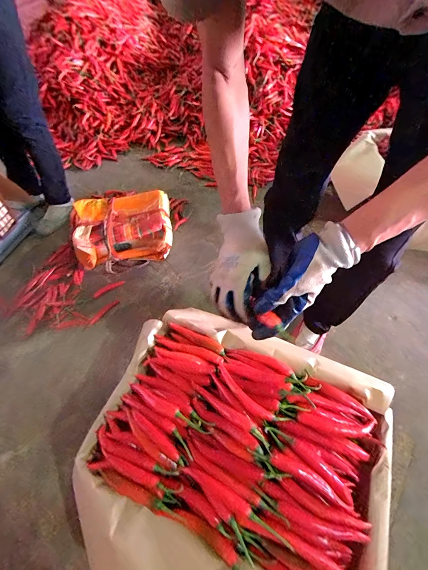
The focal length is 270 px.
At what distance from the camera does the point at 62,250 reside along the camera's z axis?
107.0 cm

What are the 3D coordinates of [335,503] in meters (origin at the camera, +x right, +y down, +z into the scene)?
(0.169, 0.304, 0.379)

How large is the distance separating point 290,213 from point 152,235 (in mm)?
577

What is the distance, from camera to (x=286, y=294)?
1.122 ft

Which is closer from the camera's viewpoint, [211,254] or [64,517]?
[64,517]

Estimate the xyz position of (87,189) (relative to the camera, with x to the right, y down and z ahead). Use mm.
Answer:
(-609, -463, 1311)

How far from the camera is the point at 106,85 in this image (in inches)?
62.58

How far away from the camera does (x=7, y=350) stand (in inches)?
34.20

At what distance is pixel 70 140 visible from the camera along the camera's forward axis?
1.544m

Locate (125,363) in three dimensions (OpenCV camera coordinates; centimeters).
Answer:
(-28.2, 24.9, 86.6)

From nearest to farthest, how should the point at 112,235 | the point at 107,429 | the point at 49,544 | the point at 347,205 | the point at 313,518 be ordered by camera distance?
the point at 313,518
the point at 107,429
the point at 49,544
the point at 112,235
the point at 347,205

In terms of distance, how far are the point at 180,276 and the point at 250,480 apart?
2.400ft

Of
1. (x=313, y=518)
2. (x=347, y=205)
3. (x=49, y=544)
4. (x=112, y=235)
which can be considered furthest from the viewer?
(x=347, y=205)

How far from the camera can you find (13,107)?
100.2 centimetres

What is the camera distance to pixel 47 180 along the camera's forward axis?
1.280 meters

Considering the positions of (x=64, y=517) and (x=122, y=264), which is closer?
(x=64, y=517)

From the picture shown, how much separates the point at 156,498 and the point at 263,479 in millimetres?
160

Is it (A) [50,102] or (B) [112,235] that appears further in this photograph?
(A) [50,102]

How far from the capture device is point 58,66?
1.522 m

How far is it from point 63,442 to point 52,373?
0.670 ft

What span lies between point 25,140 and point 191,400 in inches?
50.25

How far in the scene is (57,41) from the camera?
1.530m

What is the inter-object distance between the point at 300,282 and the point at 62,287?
915 mm
